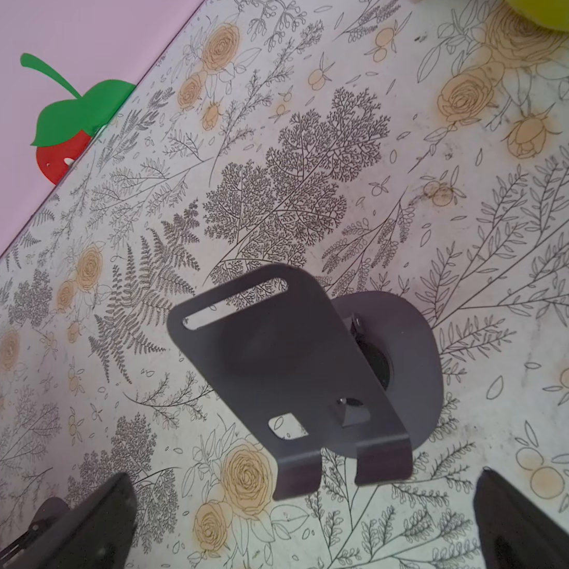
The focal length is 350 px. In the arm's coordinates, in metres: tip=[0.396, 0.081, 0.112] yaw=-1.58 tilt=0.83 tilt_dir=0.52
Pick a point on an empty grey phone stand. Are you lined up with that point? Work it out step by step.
Empty grey phone stand: pixel (298, 368)
Going straight down, the gripper lands at: (354, 462)
Offset right in the image ≈ -0.009 m
Offset up in the image ≈ 0.031 m
Image right, in the arm's axes = (cos(yaw), sin(yaw)) = (cos(-1.58), sin(-1.58)) = (-0.009, -1.000)
Image up, in the arm's axes = (-sin(yaw), cos(yaw)) = (1.000, -0.009)
Move = offset right * image right + offset up * image up = -0.009 * (-0.009, -1.000) + 0.031 * (1.000, -0.009) = (0.031, 0.009) m
Target = tip + move = (0.396, 0.081) + (0.031, 0.009) = (0.427, 0.090) m
Distance to move = sqrt(0.031^2 + 0.009^2) = 0.032 m
Lined up (within 0.02 m)? 0.032 >= 0.02, so no
